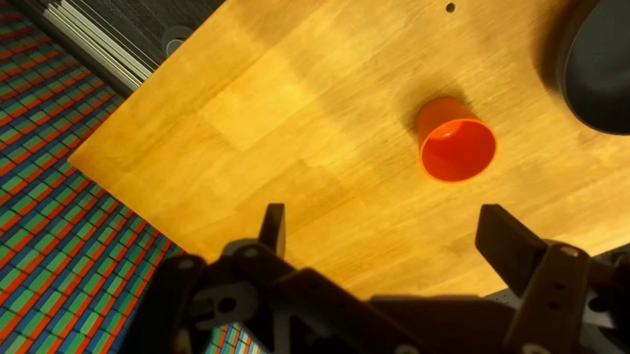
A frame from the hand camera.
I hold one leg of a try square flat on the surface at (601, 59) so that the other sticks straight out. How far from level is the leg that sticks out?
84 degrees
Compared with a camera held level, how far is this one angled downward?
56 degrees
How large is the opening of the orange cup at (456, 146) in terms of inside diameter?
3 inches
